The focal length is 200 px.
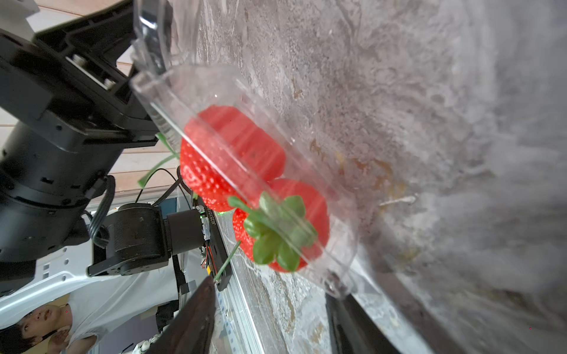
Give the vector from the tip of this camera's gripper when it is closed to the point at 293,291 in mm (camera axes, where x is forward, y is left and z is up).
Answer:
(59, -16, -34)

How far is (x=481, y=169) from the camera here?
0.06 meters

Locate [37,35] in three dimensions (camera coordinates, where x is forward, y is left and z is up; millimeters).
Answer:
(104, 124, 69)

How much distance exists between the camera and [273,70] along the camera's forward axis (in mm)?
146

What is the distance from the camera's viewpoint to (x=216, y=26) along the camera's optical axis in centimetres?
22.9

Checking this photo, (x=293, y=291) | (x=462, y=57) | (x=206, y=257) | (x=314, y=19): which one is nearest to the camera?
(x=462, y=57)

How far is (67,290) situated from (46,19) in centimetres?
39.4

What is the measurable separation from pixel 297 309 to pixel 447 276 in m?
0.11

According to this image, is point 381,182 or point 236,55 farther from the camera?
point 236,55

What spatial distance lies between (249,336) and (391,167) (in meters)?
0.26

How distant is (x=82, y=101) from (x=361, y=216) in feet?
0.52

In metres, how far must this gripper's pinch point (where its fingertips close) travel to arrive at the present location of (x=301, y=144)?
0.08

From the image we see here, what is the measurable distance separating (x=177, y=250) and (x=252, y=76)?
24.6 cm

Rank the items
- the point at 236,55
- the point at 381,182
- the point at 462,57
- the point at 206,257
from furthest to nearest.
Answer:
the point at 206,257 → the point at 236,55 → the point at 381,182 → the point at 462,57

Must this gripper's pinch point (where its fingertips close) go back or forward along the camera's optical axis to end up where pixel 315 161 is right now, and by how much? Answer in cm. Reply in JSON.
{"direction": "forward", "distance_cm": 2.5}

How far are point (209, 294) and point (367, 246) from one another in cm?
7.4

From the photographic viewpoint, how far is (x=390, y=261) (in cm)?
8.8

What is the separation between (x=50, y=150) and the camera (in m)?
0.11

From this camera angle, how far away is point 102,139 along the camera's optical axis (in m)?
0.12

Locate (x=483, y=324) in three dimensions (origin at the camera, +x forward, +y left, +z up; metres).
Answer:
(0.065, -0.069, -0.046)

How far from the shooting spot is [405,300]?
0.08 metres

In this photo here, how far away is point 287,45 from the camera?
130mm

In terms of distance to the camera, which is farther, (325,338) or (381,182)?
(325,338)

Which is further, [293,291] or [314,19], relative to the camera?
[293,291]

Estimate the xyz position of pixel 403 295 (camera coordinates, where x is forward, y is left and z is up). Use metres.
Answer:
(0.085, -0.056, -0.048)

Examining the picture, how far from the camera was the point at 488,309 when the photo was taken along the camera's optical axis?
0.207 feet

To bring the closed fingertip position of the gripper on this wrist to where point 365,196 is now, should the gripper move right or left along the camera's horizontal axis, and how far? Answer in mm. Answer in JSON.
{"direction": "right", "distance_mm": 44}
